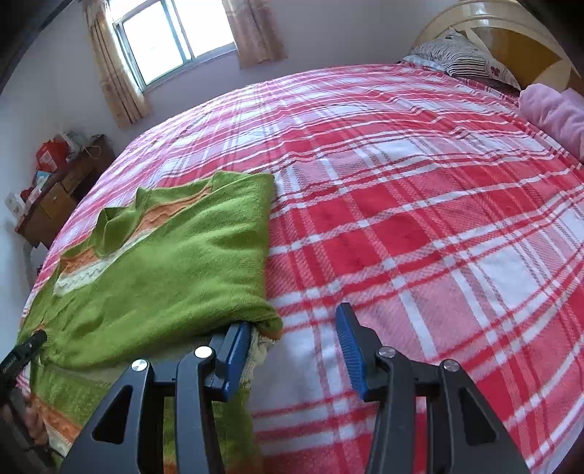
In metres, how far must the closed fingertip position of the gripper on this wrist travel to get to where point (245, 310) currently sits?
0.036

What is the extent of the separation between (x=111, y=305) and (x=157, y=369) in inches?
4.94

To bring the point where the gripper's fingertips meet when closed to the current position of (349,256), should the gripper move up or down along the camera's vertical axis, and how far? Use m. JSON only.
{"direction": "up", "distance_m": 0.033}

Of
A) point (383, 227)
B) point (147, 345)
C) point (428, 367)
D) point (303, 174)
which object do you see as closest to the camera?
point (428, 367)

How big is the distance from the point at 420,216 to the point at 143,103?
217.7 centimetres

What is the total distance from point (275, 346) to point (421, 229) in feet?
0.399

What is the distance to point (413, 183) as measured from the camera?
16.8 cm

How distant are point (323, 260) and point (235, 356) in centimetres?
8.6

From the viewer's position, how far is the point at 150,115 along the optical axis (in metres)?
1.423

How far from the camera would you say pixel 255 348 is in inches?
4.05

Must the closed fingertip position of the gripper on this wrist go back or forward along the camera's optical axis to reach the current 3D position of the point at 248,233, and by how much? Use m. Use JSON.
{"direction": "forward", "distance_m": 0.024}

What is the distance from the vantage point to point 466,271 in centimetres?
10.9

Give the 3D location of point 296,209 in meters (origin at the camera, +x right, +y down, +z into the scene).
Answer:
(0.002, -0.034, 0.183)

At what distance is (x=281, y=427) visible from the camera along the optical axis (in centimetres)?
8.5

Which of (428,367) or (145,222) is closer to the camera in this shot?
(428,367)

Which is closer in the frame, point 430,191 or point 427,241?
point 427,241

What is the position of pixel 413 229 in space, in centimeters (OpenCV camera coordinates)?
(8.3, -1.5, 14.0)

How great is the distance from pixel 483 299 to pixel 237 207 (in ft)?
0.605

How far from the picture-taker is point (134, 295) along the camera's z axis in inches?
5.49

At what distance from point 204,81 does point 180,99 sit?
0.268m

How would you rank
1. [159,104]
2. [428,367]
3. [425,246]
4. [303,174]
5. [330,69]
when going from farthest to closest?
[159,104], [330,69], [303,174], [425,246], [428,367]

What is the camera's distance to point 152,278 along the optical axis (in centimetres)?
14.3

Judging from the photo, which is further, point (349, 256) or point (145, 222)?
point (145, 222)

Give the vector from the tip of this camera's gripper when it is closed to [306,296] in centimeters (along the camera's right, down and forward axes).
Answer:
(0.6, -1.0, 0.3)

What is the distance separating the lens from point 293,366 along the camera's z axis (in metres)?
0.106

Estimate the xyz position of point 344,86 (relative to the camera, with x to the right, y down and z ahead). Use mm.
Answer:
(126, -417, 445)

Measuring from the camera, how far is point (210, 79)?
1.363 m
